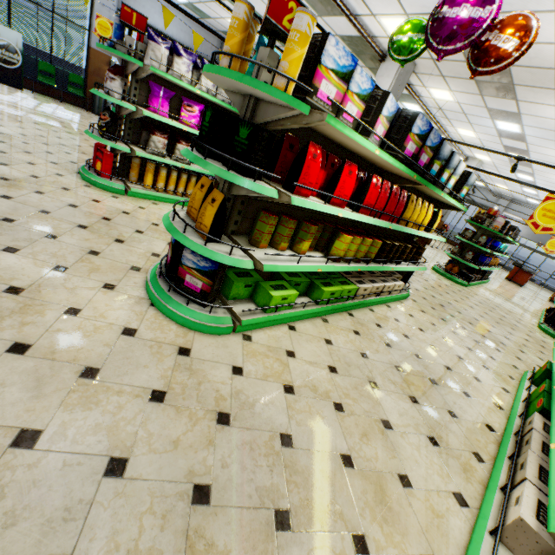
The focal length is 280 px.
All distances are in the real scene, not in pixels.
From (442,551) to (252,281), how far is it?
2.32 m

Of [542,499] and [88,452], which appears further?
[542,499]

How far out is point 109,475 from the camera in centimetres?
133

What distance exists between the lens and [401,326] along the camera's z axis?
426 cm

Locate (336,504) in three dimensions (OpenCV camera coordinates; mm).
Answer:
(339, 1314, 1607)

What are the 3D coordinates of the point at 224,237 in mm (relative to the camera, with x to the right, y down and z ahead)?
(-490, -370, 2549)

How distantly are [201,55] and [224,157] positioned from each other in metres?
14.8

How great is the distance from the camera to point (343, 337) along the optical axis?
3.30 meters

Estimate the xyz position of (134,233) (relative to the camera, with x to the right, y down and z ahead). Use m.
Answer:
(-1.84, -0.57, 3.58)

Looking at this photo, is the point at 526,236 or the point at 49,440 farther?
the point at 526,236

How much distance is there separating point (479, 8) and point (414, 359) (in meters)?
3.89

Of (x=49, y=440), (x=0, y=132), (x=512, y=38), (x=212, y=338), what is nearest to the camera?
(x=49, y=440)

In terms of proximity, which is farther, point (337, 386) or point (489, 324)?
point (489, 324)

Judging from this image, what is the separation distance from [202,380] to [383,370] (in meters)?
1.99

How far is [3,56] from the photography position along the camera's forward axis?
30.0 feet

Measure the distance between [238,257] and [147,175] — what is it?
3576 mm

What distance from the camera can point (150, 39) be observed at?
395 cm

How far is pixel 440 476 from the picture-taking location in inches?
81.4

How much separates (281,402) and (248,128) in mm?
2013

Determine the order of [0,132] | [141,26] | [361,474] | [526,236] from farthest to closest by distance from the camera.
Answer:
1. [526,236]
2. [0,132]
3. [141,26]
4. [361,474]

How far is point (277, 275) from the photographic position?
10.9 feet

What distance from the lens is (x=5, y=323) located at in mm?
1803

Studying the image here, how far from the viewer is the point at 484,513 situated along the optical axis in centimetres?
178
